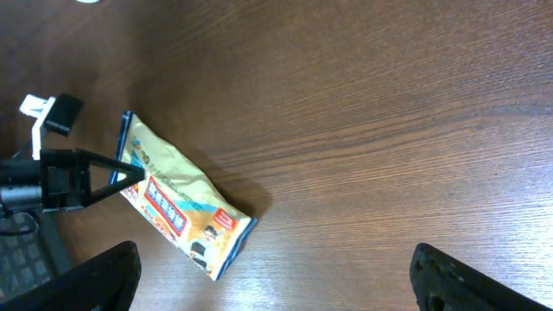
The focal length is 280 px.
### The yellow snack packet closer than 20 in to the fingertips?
Yes.

